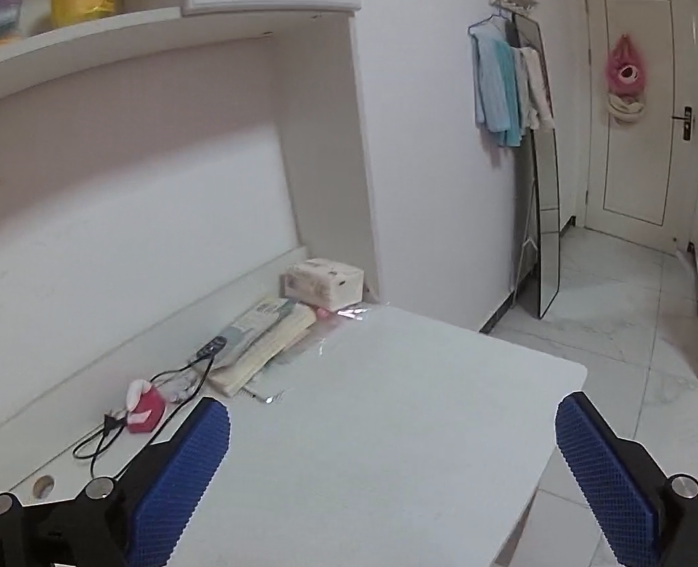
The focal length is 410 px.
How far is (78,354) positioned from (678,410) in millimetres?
1853

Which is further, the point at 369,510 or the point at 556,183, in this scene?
the point at 556,183

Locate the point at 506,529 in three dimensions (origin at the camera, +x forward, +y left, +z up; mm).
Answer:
(346, -158, -257)

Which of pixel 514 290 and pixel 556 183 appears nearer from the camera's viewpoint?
pixel 556 183

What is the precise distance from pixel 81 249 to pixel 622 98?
117.26 inches

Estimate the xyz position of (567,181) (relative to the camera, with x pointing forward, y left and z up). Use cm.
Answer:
(250.8, -151.3, 72.8)

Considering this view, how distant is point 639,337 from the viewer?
158.6cm

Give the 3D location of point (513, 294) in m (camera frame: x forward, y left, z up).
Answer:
(2.013, -0.856, -0.057)

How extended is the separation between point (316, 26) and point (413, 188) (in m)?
0.639

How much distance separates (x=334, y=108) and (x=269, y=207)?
0.790 ft

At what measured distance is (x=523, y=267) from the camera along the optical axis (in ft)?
6.698

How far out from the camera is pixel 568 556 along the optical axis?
83.1 centimetres

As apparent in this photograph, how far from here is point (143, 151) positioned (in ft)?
1.849

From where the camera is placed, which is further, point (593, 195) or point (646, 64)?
point (593, 195)

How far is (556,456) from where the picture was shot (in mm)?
1152

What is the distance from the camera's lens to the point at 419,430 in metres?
0.498

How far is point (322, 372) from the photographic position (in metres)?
0.630

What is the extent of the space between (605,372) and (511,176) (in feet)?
3.157

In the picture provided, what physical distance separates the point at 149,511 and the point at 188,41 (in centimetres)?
64.4

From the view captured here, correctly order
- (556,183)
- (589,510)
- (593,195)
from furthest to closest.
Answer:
(593,195) → (556,183) → (589,510)

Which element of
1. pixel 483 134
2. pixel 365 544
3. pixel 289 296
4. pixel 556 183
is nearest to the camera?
pixel 365 544

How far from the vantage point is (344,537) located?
0.375m

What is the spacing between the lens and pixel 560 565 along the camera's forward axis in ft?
2.663
